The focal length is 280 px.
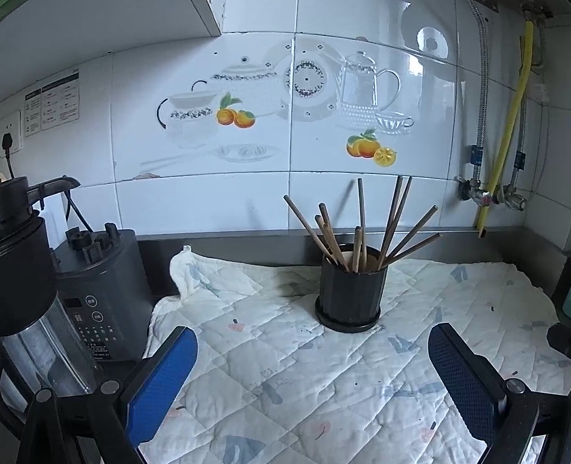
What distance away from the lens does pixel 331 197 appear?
1.664ft

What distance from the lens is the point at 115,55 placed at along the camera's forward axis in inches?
14.17

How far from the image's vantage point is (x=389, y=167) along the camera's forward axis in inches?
19.46

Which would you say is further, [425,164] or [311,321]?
[425,164]

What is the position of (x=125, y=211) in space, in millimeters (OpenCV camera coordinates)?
(-308, -43, 475)

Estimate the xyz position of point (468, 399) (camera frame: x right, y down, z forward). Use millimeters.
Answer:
(58, 54, 63)

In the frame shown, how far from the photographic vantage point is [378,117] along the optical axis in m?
0.456

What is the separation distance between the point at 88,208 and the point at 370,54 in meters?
0.607

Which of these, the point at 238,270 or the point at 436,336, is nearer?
the point at 436,336

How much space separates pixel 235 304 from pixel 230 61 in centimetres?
42.1

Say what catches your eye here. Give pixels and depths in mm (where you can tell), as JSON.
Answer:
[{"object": "white quilted cloth", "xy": [311, 406], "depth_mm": 291}, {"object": "black lid", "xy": [3, 256]}, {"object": "black round holder", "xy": [350, 293], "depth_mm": 397}]

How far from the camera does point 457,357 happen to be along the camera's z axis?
0.252ft

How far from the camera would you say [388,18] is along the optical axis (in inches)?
14.99

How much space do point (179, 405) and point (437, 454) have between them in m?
0.314

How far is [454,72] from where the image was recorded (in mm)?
424

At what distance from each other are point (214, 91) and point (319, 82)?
0.176m

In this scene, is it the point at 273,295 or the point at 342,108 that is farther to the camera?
the point at 273,295

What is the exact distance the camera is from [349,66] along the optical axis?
41.7 cm
